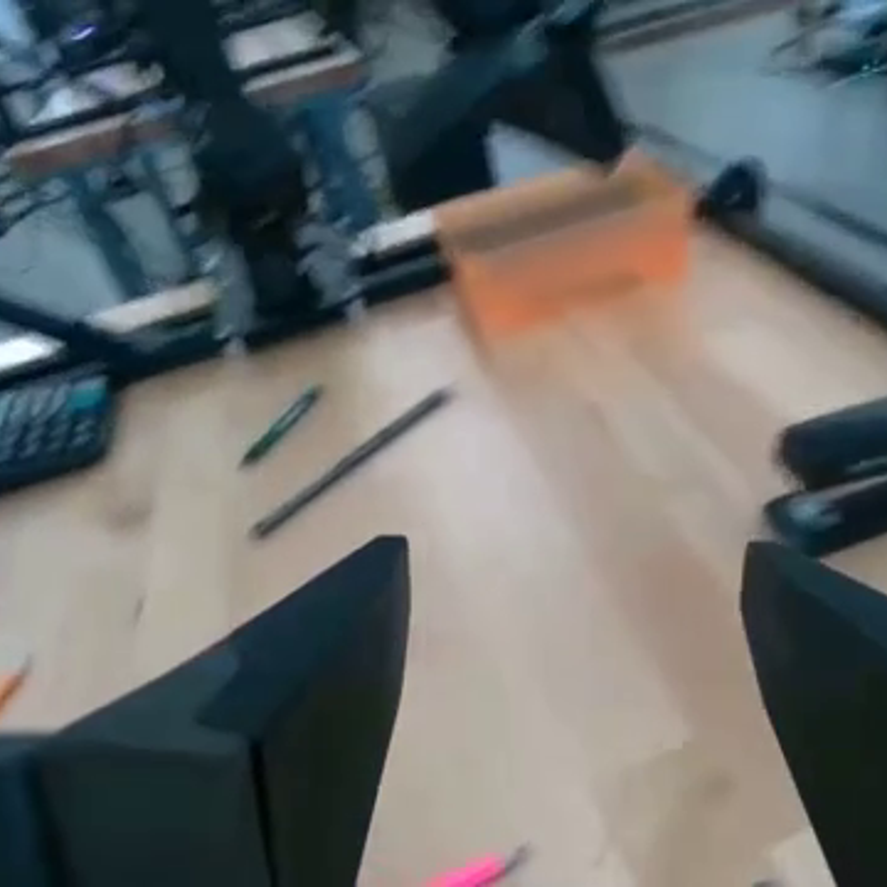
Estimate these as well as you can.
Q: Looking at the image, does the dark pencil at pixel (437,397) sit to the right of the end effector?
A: No
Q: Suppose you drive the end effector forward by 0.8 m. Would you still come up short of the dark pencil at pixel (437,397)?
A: No
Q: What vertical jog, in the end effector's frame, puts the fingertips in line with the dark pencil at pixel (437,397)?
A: Down 0.111 m
